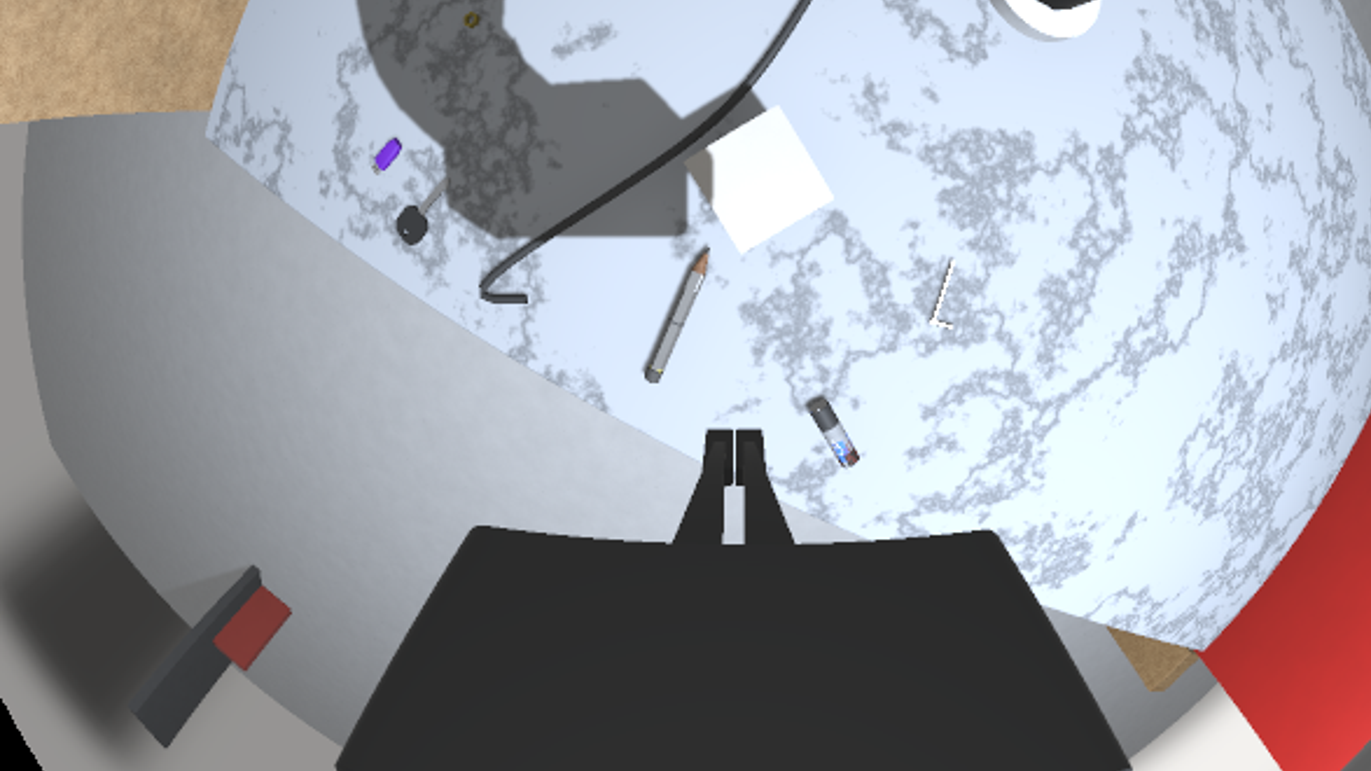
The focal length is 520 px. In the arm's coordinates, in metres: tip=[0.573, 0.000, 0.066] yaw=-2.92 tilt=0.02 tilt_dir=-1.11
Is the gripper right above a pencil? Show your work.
Pencil: pixel (676, 318)
Where the gripper would land: (736, 308)
Offset right in the image: about -0.037 m
Offset up in the image: about -0.004 m
Image right, in the arm's axes = (cos(yaw), sin(yaw)) = (cos(-2.92), sin(-2.92)) = (-0.976, -0.220)
Image up, in the arm's axes = (-sin(yaw), cos(yaw)) = (0.220, -0.976)
Move = offset right * image right + offset up * image up = -0.037 * (-0.976, -0.220) + (-0.004) * (0.220, -0.976) = (0.035, 0.012) m
Goal = tip + move = (0.573, 0.000) + (0.035, 0.012) = (0.608, 0.012) m
Distance to move = sqrt(0.035^2 + 0.012^2) = 0.037 m
Lined up (within 0.02 m)? 0.037 >= 0.02, so no
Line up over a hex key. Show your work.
Hex key: pixel (940, 300)
Where the gripper would land: (736, 308)
Offset right in the image: about 0.130 m
Offset up in the image: about 0.009 m
Image right, in the arm's axes = (cos(yaw), sin(yaw)) = (cos(-2.92), sin(-2.92)) = (-0.976, -0.220)
Image up, in the arm's axes = (-sin(yaw), cos(yaw)) = (0.220, -0.976)
Move = offset right * image right + offset up * image up = 0.130 * (-0.976, -0.220) + 0.009 * (0.220, -0.976) = (-0.125, -0.037) m
Goal = tip + move = (0.573, 0.000) + (-0.125, -0.037) = (0.448, -0.037) m
Distance to move = sqrt((-0.125)^2 + (-0.037)^2) = 0.130 m
Lined up to begin with (within 0.02 m)? 0.130 >= 0.02, so no
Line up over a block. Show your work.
Block: pixel (760, 178)
Where the gripper would land: (736, 308)
Offset right in the image: about 0.011 m
Offset up in the image: about 0.081 m
Image right, in the arm's axes = (cos(yaw), sin(yaw)) = (cos(-2.92), sin(-2.92)) = (-0.976, -0.220)
Image up, in the arm's axes = (-sin(yaw), cos(yaw)) = (0.220, -0.976)
Move = offset right * image right + offset up * image up = 0.011 * (-0.976, -0.220) + 0.081 * (0.220, -0.976) = (0.007, -0.081) m
Goal = tip + move = (0.573, 0.000) + (0.007, -0.081) = (0.580, -0.081) m
Distance to move = sqrt(0.007^2 + (-0.081)^2) = 0.081 m
Lined up to begin with (within 0.02 m)? 0.081 >= 0.02, so no
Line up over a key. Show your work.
Key: pixel (416, 218)
Where the gripper would land: (736, 308)
Offset right in the image: about -0.217 m
Offset up in the image: about 0.062 m
Image right, in the arm's axes = (cos(yaw), sin(yaw)) = (cos(-2.92), sin(-2.92)) = (-0.976, -0.220)
Image up, in the arm's axes = (-sin(yaw), cos(yaw)) = (0.220, -0.976)
Move = offset right * image right + offset up * image up = -0.217 * (-0.976, -0.220) + 0.062 * (0.220, -0.976) = (0.225, -0.013) m
Goal = tip + move = (0.573, 0.000) + (0.225, -0.013) = (0.798, -0.013) m
Distance to move = sqrt(0.225^2 + (-0.013)^2) = 0.225 m
Lined up to begin with (within 0.02 m)? 0.225 >= 0.02, so no
